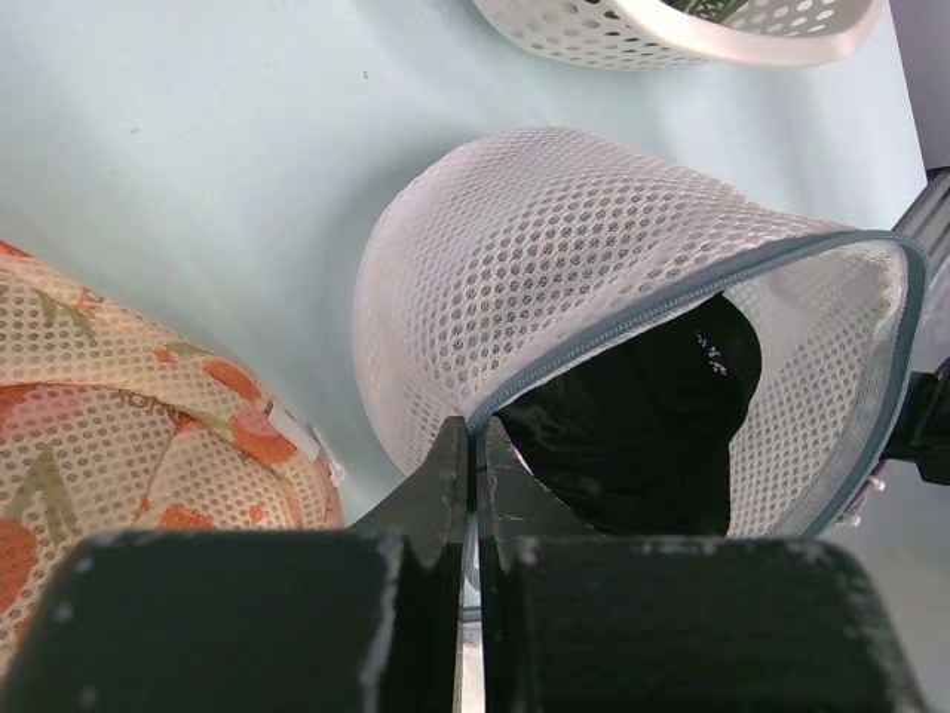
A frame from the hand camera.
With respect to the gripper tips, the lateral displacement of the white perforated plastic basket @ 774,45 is 124 mm to the right.
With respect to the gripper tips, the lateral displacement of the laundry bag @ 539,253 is 17 mm to the right.
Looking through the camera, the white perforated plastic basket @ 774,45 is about 237 mm away.
